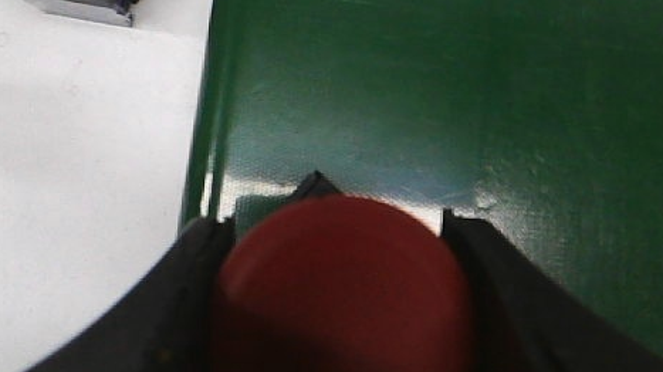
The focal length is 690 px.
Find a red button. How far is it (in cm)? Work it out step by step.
Position in the image: (345, 328)
Endpoints: (212, 335), (470, 335)
Apparent size = 470 - 212 = 258 px
Real size ≈ 3.7 cm
Distance = focal length × real size / apparent size = 690 × 3.7 / 258 = 9.9 cm
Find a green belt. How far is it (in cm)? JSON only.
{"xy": [517, 110], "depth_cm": 18.6}
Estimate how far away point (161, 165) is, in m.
0.25
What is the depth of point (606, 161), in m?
0.18
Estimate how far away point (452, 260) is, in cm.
10.4
